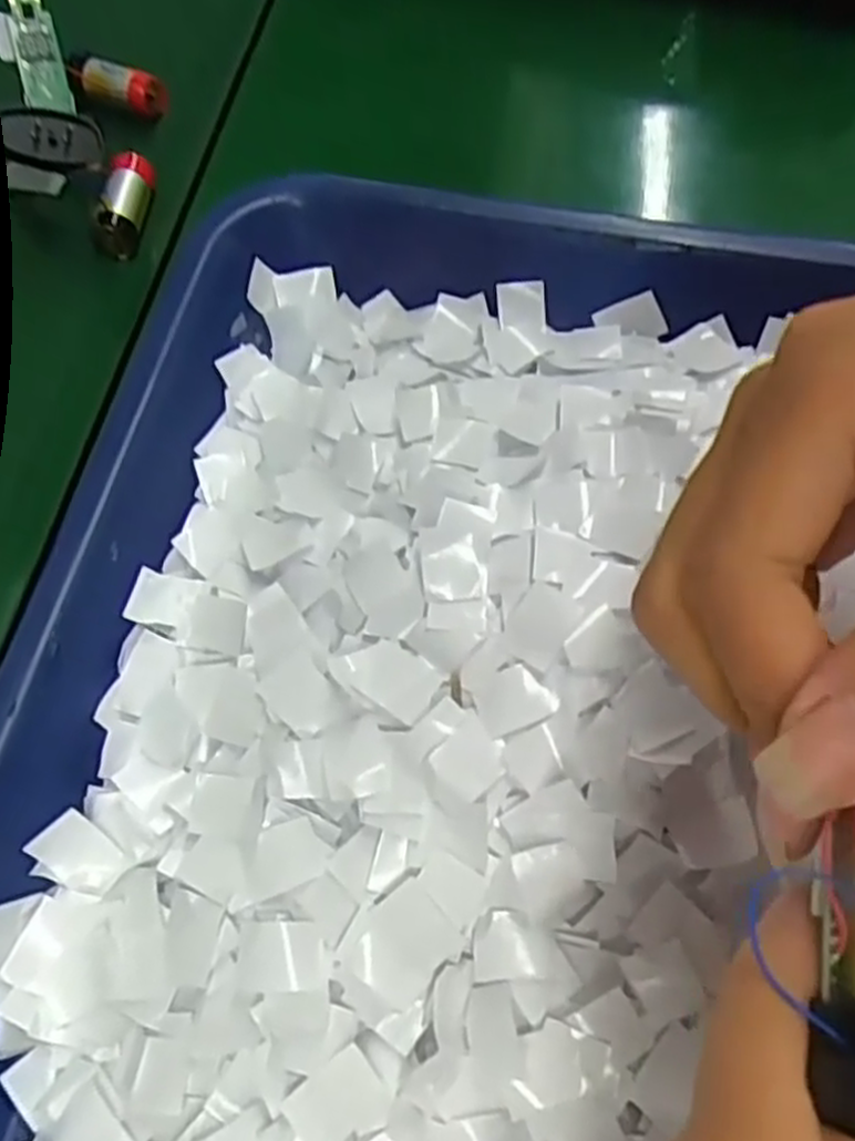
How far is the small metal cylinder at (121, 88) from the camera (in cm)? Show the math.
Endpoints: (75, 71), (168, 105)
Physical span ≈ 3.8 cm
Span in pixels = √((168 − 75)² + (105 − 71)²) = 99 px
Focal length ≈ 840 px
Depth = focal length × physical span ÷ span in pixels = 840 × 3.8 ÷ 99 = 32.2 cm
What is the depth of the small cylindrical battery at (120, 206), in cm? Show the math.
Endpoints: (140, 154), (108, 256)
Physical span ≈ 3.9 cm
Span in pixels = √((140 − 108)² + (256 − 154)²) = 107 px
Depth = focal length × physical span ÷ span in pixels = 840 × 3.9 ÷ 107 = 30.6 cm
